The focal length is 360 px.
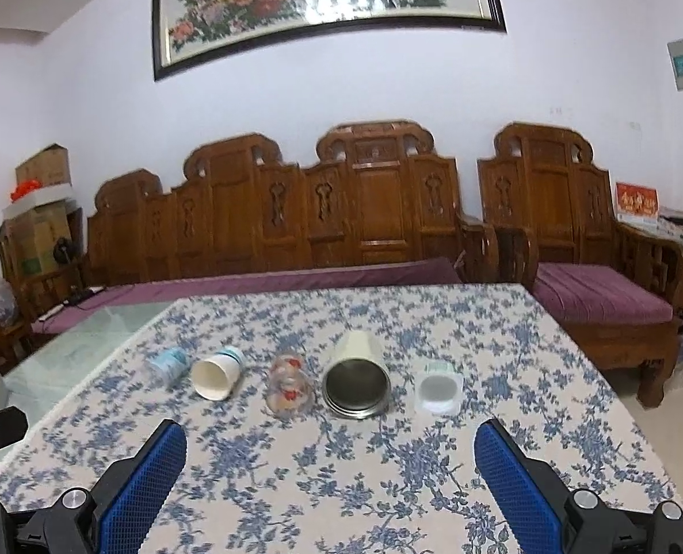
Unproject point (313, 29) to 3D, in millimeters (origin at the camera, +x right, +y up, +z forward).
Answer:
(-123, 1222, 1416)

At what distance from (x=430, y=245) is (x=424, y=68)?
848 millimetres

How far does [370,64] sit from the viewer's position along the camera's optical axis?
1.44m

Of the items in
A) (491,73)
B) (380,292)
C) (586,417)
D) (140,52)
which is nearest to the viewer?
(586,417)

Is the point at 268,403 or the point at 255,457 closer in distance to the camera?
the point at 255,457

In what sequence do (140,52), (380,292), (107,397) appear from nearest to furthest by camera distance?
(107,397), (380,292), (140,52)

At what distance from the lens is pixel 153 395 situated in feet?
1.72

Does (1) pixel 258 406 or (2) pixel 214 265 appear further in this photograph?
(2) pixel 214 265

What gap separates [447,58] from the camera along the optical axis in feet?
4.52

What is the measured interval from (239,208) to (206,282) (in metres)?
0.39

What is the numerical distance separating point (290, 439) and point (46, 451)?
0.41 meters

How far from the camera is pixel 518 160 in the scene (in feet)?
4.64

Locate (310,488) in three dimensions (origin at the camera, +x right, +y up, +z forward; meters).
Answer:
(-0.033, -0.227, 0.333)

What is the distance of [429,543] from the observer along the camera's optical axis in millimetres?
250

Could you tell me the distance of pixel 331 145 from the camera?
1.55 meters

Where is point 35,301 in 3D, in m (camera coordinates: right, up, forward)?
(-1.673, -0.066, 1.409)

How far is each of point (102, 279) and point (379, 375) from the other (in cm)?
203.2

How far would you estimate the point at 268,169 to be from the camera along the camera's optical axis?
1.61 metres

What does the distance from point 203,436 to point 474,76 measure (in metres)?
1.71

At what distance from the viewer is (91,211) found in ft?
6.11

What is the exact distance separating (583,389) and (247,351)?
59.8 cm

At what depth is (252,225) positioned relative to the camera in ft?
5.38

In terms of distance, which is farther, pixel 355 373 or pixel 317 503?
pixel 355 373
